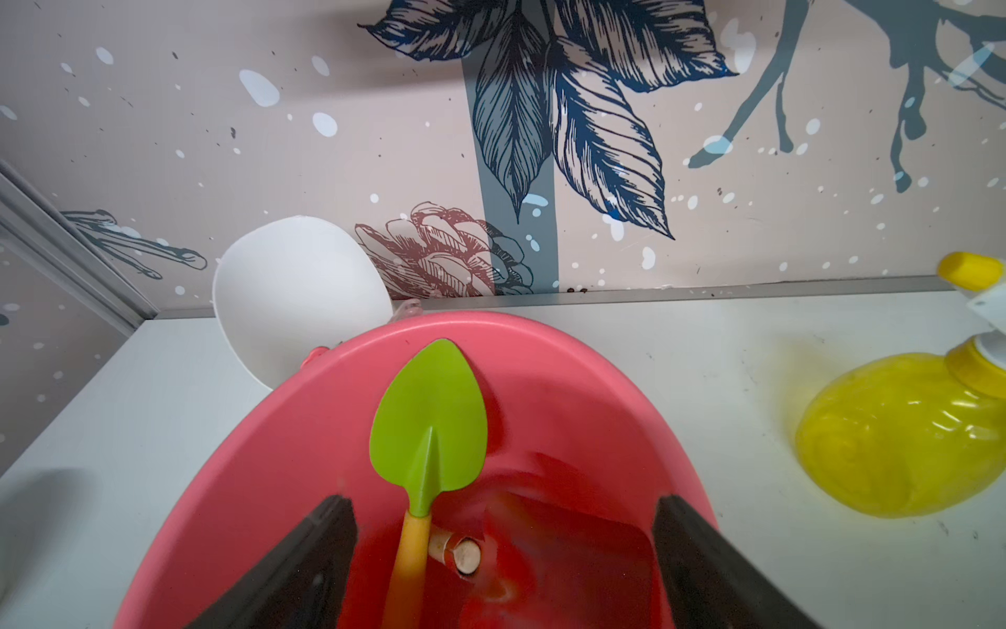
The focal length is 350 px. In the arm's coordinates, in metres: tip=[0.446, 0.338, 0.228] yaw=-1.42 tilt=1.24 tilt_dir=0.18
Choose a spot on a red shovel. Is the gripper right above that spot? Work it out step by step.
Red shovel: pixel (566, 545)
Spot straight below the gripper: (526, 584)
Gap right in the picture ≈ 0.020 m
Gap up in the picture ≈ 0.012 m
Picture right, in the arm's axes = (cos(yaw), sin(yaw)) = (cos(-1.42), sin(-1.42)) = (0.150, -0.989)
Picture up, in the arm's axes = (-sin(yaw), cos(yaw)) = (0.989, 0.150)
Move = gap right × picture right + gap up × picture up = 0.020 × (0.150, -0.989) + 0.012 × (0.989, 0.150) = (0.015, -0.018) m
Target = tip + move = (0.446, 0.338) + (0.015, -0.018) = (0.461, 0.320) m
Distance to move = √(0.015² + (-0.018)²) = 0.023 m
Lined up (within 0.02 m)? 0.023 ≥ 0.02, so no
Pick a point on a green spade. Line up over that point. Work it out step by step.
Green spade: pixel (431, 420)
Spot straight below the gripper: (526, 584)
Gap right in the picture ≈ -0.056 m
Gap up in the picture ≈ 0.077 m
Picture right, in the arm's axes = (cos(yaw), sin(yaw)) = (cos(-1.42), sin(-1.42)) = (0.150, -0.989)
Picture up, in the arm's axes = (-sin(yaw), cos(yaw)) = (0.989, 0.150)
Move = gap right × picture right + gap up × picture up = -0.056 × (0.150, -0.989) + 0.077 × (0.989, 0.150) = (0.068, 0.067) m
Target = tip + move = (0.446, 0.338) + (0.068, 0.067) = (0.514, 0.405) m
Distance to move = √(0.068² + 0.067²) = 0.095 m
Lined up already (within 0.02 m)? 0.095 ≥ 0.02, so no
